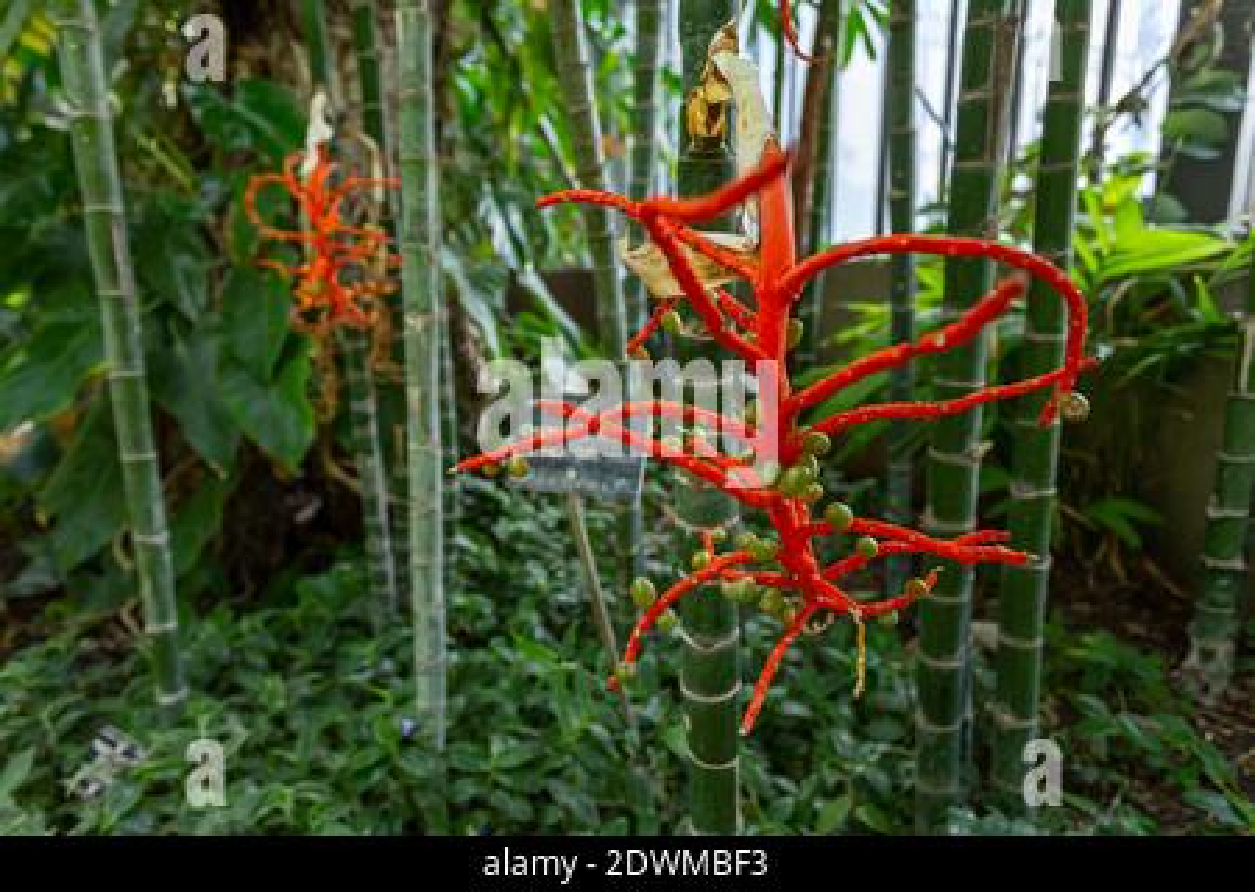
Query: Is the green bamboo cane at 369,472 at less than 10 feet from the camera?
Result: yes
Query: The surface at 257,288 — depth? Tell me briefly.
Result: It's about 5.9 feet away.
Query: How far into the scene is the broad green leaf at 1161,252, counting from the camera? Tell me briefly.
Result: 5.9 feet, roughly.
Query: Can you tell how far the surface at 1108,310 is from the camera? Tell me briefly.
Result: It's 6.2 feet away.
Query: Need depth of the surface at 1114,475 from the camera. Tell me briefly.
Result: Its depth is about 6.2 feet.
